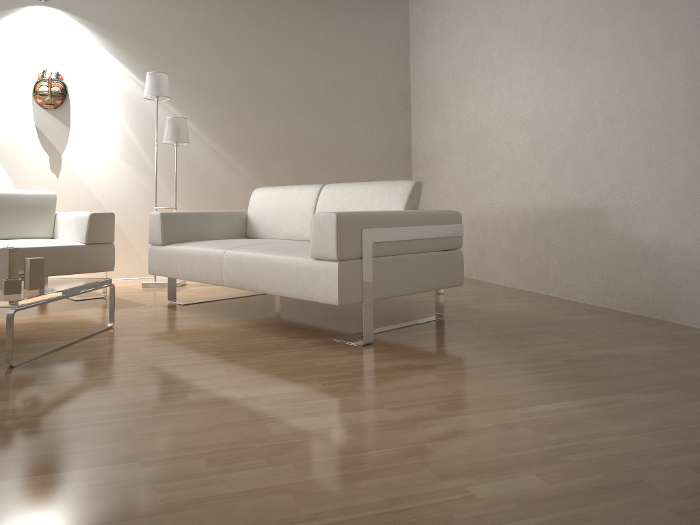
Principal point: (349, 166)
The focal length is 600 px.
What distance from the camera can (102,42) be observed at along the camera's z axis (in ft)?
16.8

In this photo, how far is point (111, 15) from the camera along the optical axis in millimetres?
5160

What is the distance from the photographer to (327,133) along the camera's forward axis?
5729mm

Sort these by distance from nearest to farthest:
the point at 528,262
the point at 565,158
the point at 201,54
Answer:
the point at 565,158, the point at 528,262, the point at 201,54

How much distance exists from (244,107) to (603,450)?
14.7 ft

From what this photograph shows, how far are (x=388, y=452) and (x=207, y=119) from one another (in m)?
4.28

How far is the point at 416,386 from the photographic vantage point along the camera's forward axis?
200 cm

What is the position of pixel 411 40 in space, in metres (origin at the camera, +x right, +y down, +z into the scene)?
(0.62, -1.27, 6.04)

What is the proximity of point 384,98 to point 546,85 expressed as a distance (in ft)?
7.15

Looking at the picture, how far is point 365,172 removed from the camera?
583 centimetres

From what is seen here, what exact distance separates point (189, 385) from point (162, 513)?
0.87m

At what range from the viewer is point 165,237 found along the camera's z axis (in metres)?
3.66

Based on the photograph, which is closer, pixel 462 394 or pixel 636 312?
pixel 462 394

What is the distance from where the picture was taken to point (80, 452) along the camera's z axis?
1493 mm

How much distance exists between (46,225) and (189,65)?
1864 mm

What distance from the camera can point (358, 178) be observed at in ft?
19.0

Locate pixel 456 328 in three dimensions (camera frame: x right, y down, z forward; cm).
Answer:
(52, 79, 293)

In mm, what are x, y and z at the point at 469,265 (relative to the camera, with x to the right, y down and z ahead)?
(980, 812, 4920)

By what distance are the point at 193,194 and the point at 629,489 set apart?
450 centimetres

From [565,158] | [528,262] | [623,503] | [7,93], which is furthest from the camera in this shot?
[7,93]

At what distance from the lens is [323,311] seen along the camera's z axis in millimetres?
3445

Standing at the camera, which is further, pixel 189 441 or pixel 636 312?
pixel 636 312

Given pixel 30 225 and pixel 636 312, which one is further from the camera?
pixel 30 225
